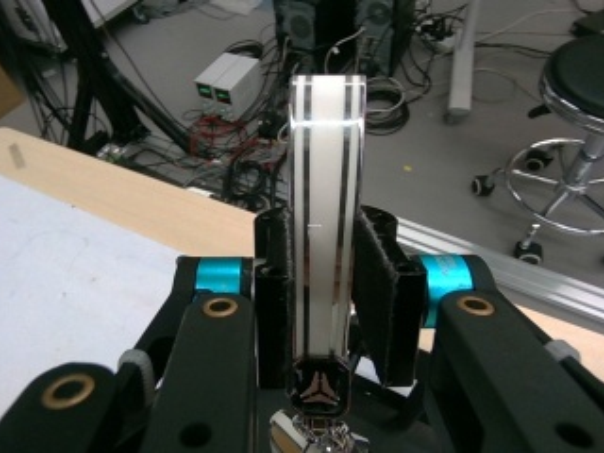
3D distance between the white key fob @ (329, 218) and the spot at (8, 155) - 65 cm
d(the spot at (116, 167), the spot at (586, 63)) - 94 cm
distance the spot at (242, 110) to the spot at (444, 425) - 154 cm
